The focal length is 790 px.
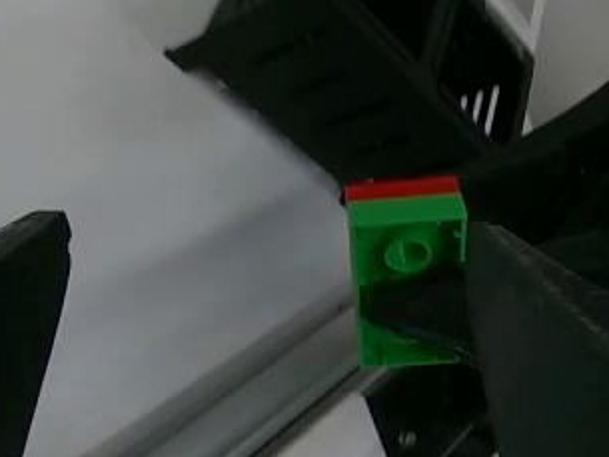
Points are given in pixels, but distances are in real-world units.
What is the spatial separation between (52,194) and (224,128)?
0.128 m

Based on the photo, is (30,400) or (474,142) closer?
(30,400)

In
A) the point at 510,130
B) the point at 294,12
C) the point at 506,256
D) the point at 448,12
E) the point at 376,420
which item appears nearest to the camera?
the point at 506,256

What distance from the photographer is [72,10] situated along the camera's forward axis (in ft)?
1.413

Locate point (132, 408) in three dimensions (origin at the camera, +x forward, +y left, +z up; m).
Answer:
(0.430, 0.092, -0.095)

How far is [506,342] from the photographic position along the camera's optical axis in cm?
12.2

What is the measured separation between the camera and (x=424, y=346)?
23.7 centimetres

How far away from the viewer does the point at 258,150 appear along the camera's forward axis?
0.514m

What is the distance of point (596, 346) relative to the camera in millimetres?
88

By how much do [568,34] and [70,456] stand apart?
60.4 cm

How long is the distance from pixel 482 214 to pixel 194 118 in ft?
0.880

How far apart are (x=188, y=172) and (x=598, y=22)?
47.1 centimetres

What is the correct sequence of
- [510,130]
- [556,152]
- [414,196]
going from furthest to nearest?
[510,130]
[556,152]
[414,196]

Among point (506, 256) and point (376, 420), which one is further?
point (376, 420)

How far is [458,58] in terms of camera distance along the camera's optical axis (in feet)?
1.723

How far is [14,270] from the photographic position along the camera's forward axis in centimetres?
12.3

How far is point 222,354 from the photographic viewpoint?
1.560ft

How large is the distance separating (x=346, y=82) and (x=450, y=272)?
0.236 meters

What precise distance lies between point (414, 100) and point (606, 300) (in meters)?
0.343

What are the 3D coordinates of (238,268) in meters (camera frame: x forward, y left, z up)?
(0.492, 0.041, -0.024)

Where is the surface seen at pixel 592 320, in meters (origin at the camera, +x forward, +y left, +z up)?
(0.095, -0.034, -0.011)

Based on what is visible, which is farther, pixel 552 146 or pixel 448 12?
pixel 448 12

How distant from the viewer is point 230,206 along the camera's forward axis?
1.616ft
